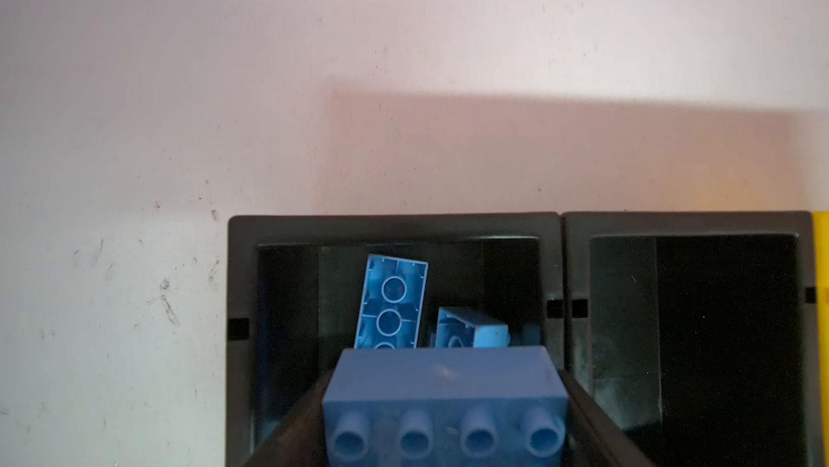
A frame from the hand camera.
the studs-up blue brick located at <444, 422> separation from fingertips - 2cm.
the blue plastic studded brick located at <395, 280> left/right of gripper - Left.
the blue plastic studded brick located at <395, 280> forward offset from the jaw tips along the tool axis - 7cm.
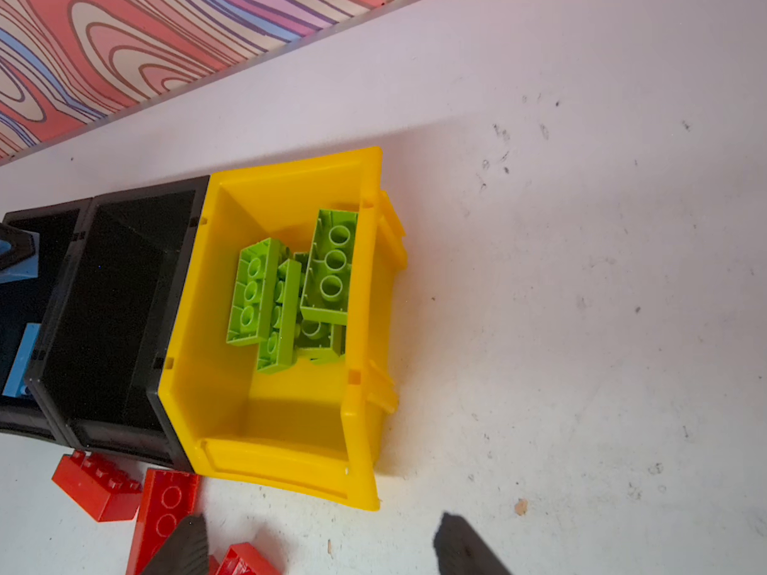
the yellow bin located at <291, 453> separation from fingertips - 15cm.
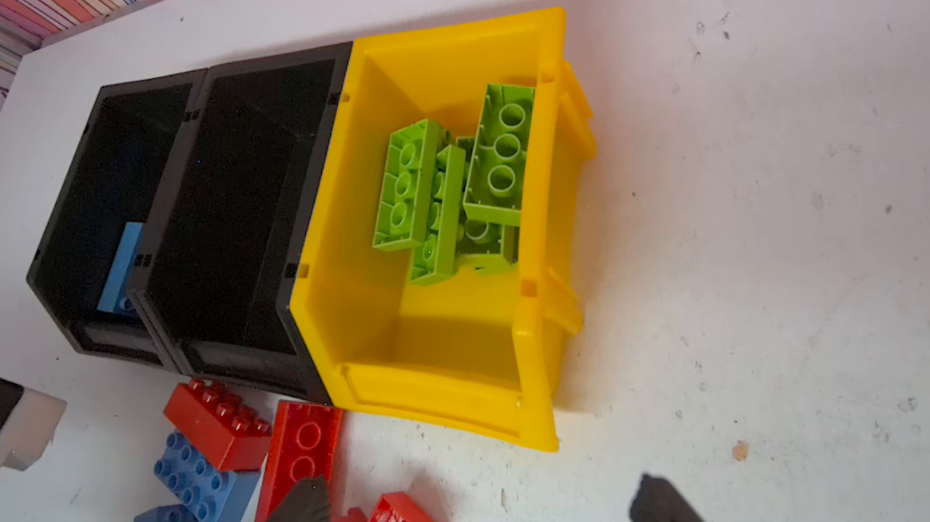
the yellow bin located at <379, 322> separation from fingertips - 21cm.
